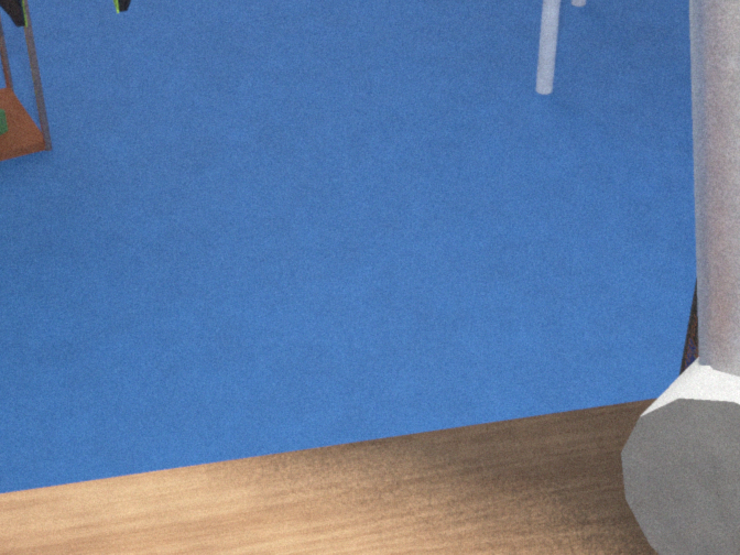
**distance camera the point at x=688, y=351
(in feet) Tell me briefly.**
1.6 ft.

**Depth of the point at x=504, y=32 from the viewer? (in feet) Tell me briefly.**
About 7.7 ft.

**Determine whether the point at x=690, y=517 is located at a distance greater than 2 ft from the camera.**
No.

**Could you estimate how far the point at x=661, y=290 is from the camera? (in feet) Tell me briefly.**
Depth: 5.6 ft.

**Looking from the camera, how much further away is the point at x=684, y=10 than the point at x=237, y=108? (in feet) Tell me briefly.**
1.0 ft, approximately.

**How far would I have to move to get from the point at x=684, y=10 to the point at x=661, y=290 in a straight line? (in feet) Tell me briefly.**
Looks like 3.1 ft.

